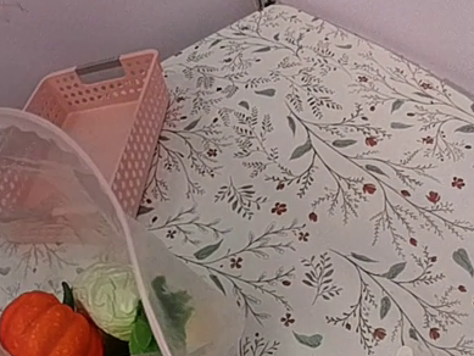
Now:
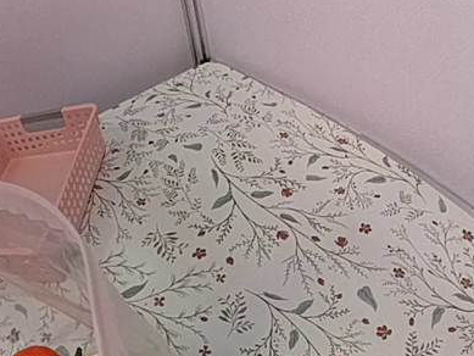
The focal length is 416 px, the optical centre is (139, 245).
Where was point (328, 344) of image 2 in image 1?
[422, 314]
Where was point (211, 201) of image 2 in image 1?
[289, 151]
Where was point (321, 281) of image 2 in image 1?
[413, 241]
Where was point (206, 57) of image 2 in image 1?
[271, 0]
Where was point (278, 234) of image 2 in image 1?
[364, 187]
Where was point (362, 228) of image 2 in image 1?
[455, 182]
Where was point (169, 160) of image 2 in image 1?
[240, 107]
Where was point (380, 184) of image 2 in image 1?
[470, 134]
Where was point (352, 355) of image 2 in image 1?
[448, 327]
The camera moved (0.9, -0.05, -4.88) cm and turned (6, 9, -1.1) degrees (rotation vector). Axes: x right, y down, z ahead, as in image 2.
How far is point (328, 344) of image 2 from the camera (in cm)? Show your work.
Same point in image 1: (422, 314)
Lens distortion: too large to triangulate
Depth by eye ≈ 38.9 cm
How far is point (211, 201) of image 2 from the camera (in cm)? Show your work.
Same point in image 1: (289, 151)
Lens distortion: too large to triangulate
Depth by eye ≈ 55.1 cm
